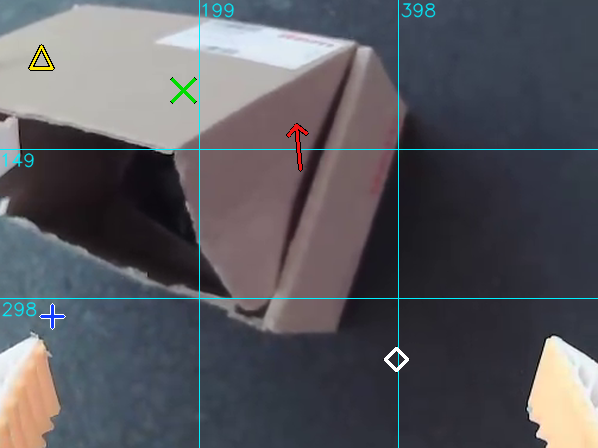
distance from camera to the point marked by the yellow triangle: 10.1 in
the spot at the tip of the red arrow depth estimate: 9.6 in
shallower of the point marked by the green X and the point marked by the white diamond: The point marked by the green X
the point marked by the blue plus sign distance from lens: 16.1 in
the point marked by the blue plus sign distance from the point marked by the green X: 9.9 in
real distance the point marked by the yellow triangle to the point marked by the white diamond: 9.0 in
